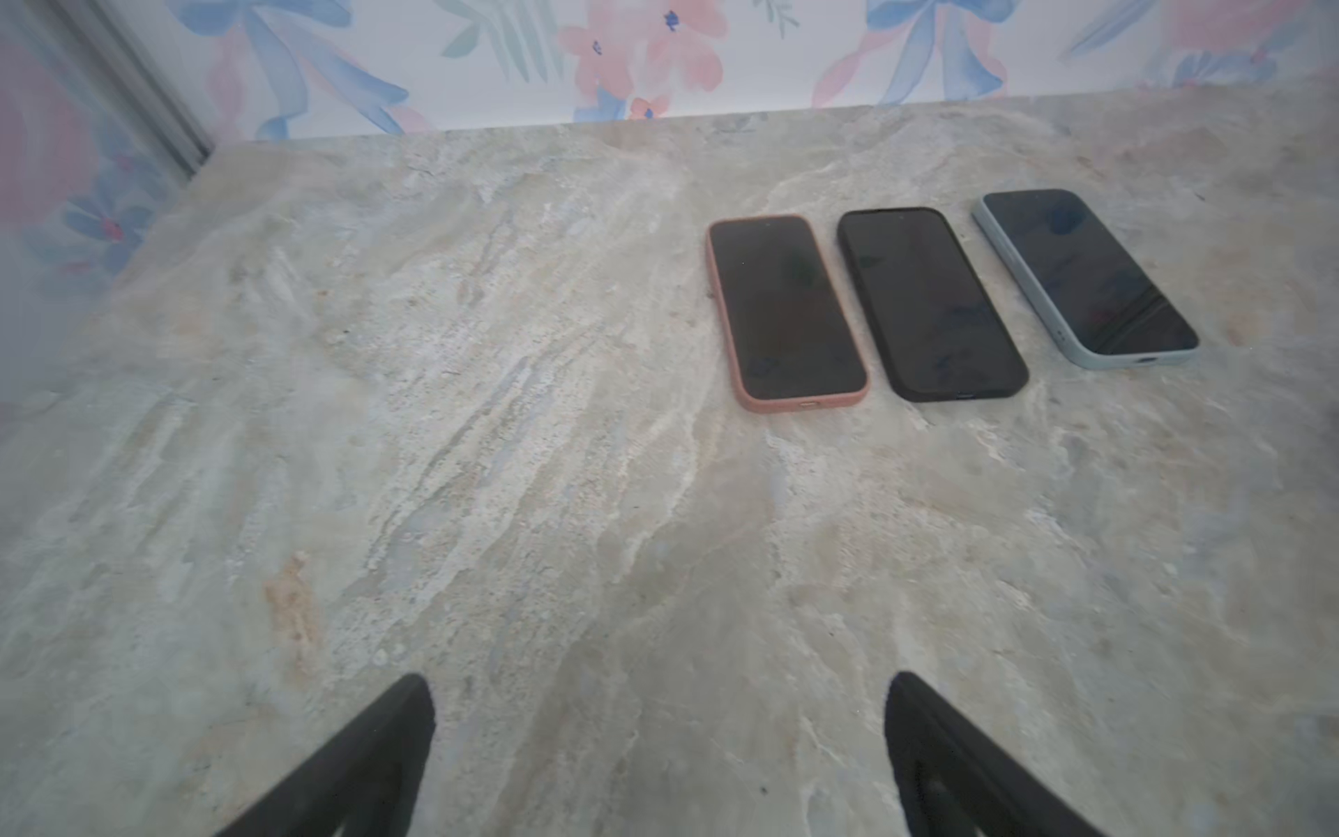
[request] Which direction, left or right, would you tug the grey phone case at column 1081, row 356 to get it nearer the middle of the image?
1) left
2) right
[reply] 1)
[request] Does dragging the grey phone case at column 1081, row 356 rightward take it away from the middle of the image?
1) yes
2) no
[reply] 1)
